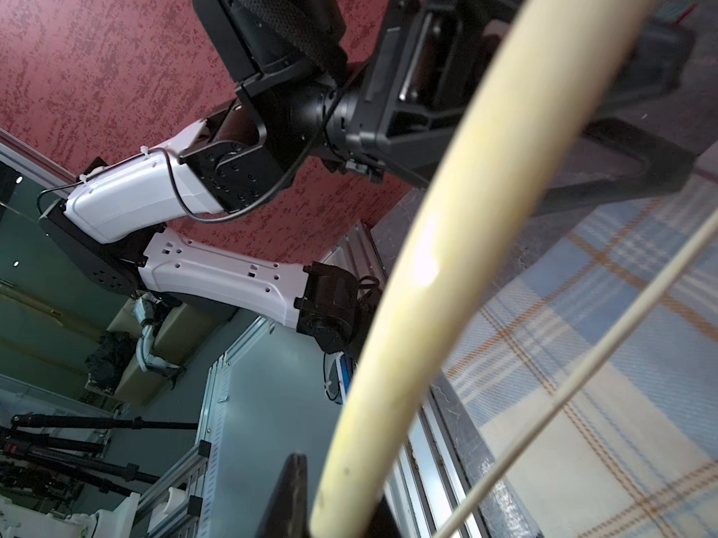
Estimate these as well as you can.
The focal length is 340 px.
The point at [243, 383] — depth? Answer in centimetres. 74.3 centimetres
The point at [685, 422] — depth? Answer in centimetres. 24.7 centimetres
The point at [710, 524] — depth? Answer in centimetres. 21.8 centimetres
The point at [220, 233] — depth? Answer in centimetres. 69.8 centimetres
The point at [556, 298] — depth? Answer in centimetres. 33.5 centimetres
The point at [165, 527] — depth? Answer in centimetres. 62.2 centimetres
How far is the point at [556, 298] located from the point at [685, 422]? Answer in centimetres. 11.6 centimetres
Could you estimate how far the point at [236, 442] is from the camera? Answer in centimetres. 64.4 centimetres
